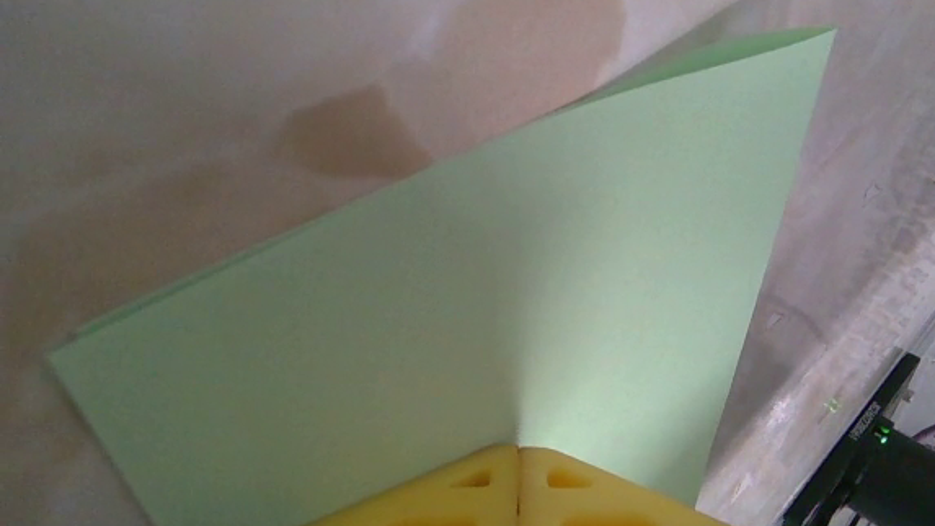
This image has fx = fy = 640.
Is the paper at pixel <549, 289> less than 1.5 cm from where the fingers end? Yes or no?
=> no
